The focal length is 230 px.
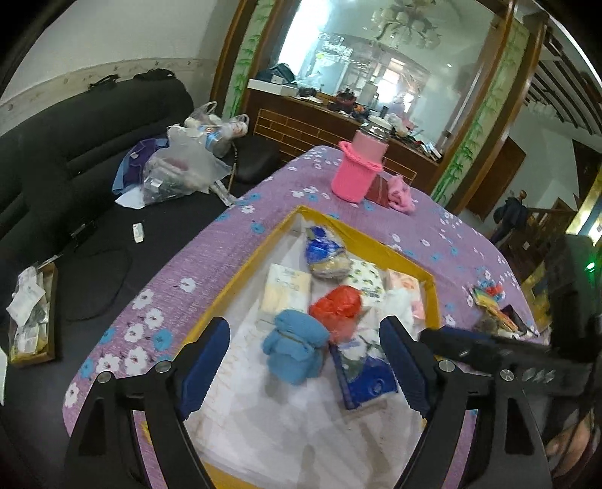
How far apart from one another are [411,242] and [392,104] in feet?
3.563

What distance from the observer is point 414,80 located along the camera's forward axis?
0.937m

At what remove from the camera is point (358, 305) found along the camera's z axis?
0.227 meters

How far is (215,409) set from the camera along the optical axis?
15.0cm

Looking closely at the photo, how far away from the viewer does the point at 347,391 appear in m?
0.170

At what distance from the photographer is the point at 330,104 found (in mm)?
1051

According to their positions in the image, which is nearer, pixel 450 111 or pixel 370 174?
pixel 370 174

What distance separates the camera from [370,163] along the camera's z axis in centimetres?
41.0

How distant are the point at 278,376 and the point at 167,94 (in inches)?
49.02

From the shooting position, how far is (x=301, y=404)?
0.580 feet

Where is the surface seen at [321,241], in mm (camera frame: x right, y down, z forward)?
(21, -22, 295)

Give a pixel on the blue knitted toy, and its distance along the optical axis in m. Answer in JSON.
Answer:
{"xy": [295, 348], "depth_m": 0.179}

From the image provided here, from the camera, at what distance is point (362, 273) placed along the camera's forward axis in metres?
0.285

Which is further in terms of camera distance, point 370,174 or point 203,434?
point 370,174

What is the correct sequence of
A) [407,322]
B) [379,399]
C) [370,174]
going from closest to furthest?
[379,399], [407,322], [370,174]

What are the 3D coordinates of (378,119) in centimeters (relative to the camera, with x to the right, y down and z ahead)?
(14.2, -26.6, 37.6)

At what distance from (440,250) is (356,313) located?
14.06 inches

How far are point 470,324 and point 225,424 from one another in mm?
405
